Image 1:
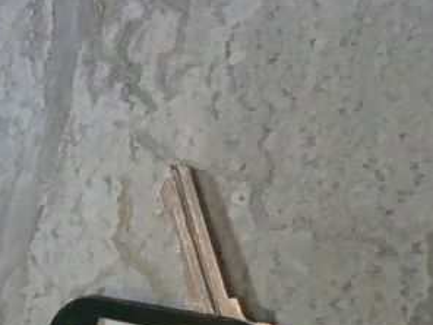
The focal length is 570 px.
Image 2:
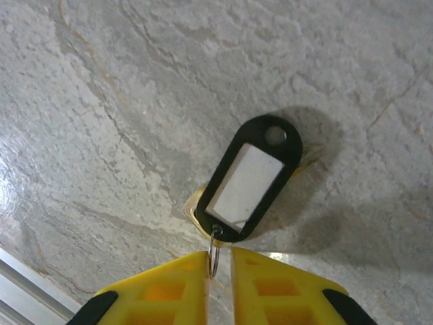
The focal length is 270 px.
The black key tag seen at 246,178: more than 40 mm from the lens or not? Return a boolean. True
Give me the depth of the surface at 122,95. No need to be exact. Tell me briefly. Around 91 mm.
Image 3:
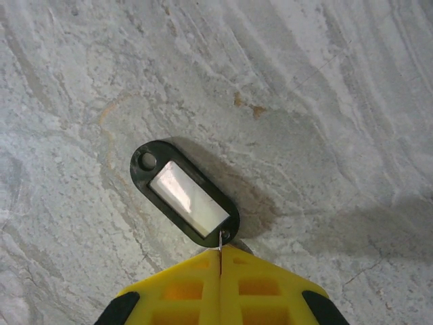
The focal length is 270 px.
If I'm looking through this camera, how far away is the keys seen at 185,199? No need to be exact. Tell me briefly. 102 mm, roughly.
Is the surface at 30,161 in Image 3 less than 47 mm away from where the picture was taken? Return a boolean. False
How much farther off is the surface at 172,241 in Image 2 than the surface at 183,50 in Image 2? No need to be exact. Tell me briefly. Estimated 25 mm.
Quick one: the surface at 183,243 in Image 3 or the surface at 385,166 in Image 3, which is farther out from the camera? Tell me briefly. The more distant is the surface at 183,243 in Image 3.
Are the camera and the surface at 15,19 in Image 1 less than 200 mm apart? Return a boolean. True
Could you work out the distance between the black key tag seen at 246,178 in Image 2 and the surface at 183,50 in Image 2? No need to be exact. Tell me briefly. 45 mm or so.
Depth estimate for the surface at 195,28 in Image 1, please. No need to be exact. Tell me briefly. 118 mm from the camera.
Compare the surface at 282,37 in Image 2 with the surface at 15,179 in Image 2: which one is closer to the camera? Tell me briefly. The surface at 282,37 in Image 2 is nearer.
